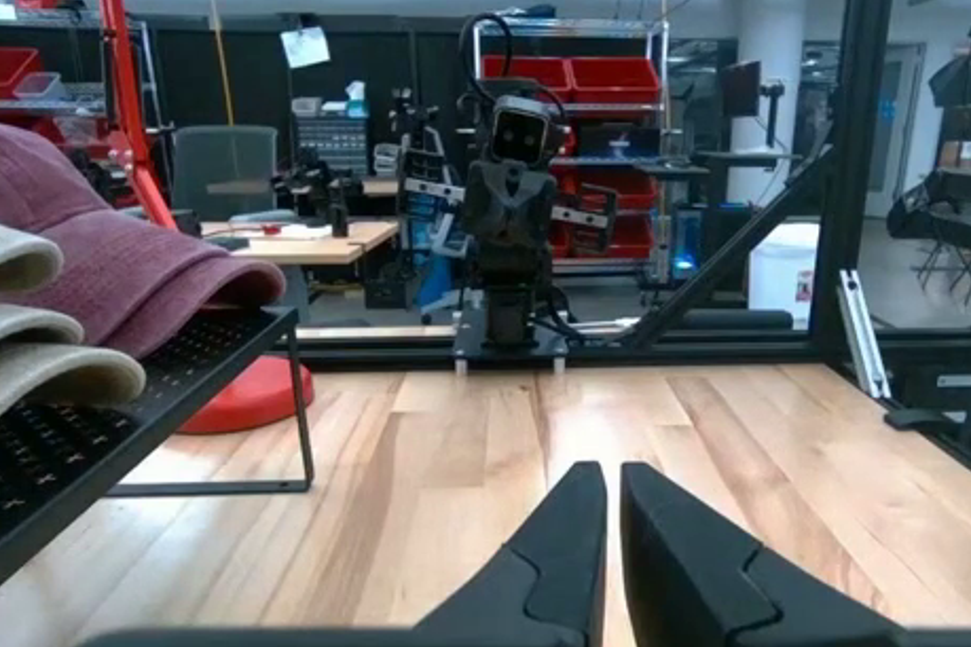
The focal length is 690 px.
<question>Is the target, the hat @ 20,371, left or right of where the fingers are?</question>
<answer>left</answer>
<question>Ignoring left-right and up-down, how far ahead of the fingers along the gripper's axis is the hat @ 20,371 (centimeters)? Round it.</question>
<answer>approximately 10 centimeters</answer>
